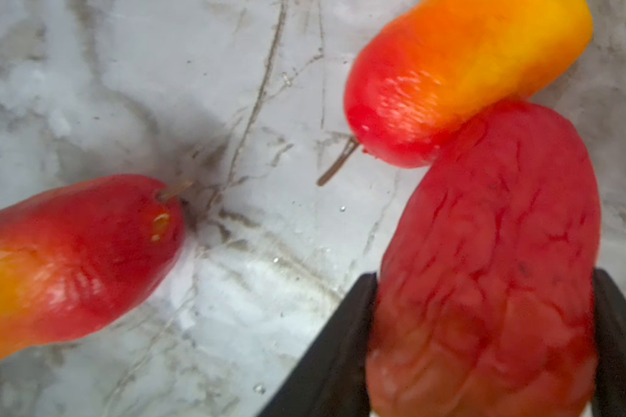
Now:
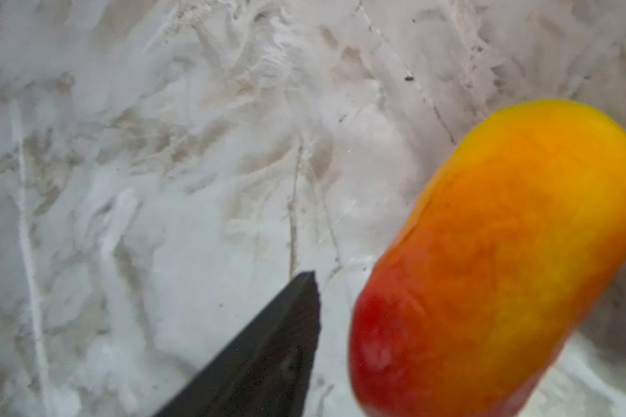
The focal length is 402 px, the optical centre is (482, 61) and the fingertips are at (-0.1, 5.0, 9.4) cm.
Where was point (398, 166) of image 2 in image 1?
out of view
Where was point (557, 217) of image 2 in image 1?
[530, 16]
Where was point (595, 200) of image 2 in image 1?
[556, 17]
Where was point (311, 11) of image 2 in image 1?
out of view
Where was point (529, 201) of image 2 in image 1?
[514, 1]
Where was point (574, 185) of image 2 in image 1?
[545, 3]
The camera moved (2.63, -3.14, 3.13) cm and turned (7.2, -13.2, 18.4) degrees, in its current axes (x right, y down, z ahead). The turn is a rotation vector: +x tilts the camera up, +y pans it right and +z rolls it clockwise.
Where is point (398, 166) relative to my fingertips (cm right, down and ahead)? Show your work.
In image 1: out of view, so can't triangulate
Estimated depth ~ 12.8 cm
Right of the camera ~ -2.7 cm
Down from the camera ~ 3.1 cm
From the fingertips = (right, down, depth) - fingertips = (-2.7, 3.1, 12.8) - (-0.1, 5.0, 9.4) = (-2.6, -1.9, 3.4) cm
Is that point where the fingertips would close? no
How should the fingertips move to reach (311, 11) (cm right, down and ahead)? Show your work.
In image 1: out of view, so can't triangulate
Estimated depth ~ 14.6 cm
Right of the camera = (x - centre x) * depth / focal length = (311 - 482) * 14.6 / 402 = -6.2 cm
Down from the camera = (y - centre y) * depth / focal length = (11 - 61) * 14.6 / 402 = -1.8 cm
From the fingertips = (right, down, depth) - fingertips = (-6.2, -1.8, 14.6) - (-0.1, 5.0, 9.4) = (-6.1, -6.8, 5.2) cm
Is that point where the fingertips would close? no
